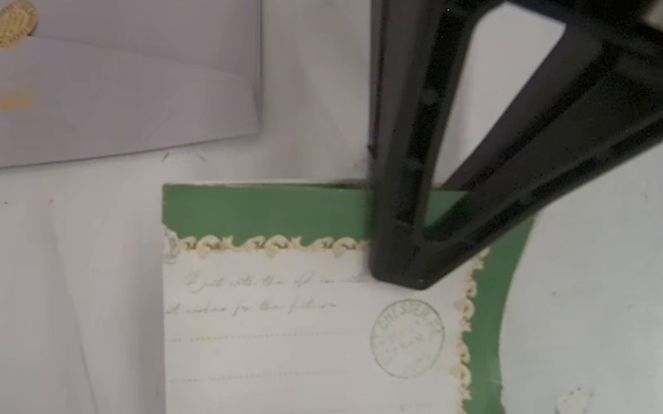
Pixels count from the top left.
<question>Is the letter paper located at (307, 404) or is the grey envelope located at (25, 49) the farther one from the camera?</question>
<answer>the grey envelope</answer>
<question>What distance separates the spot at pixel (147, 84) from the camera in cm? Roughly is fine.</question>
<answer>20 cm</answer>
<question>Can you see whether the spot at pixel (576, 378) or the spot at pixel (306, 360) is farther from the camera?</question>
<answer>the spot at pixel (576, 378)</answer>
<question>Range to the spot at pixel (5, 386) in cm? Roughly is fine.</question>
<answer>16 cm</answer>
<question>Camera distance of the spot at pixel (454, 382) in cm? Roughly is fine.</question>
<answer>14 cm</answer>
<question>what depth is the spot at pixel (601, 396) at
Measure in cm. Roughly is fine.</question>
<answer>15 cm</answer>
<question>Where along the depth axis is the spot at pixel (617, 365), counting from the camera in cm? Roughly is fine.</question>
<answer>16 cm</answer>
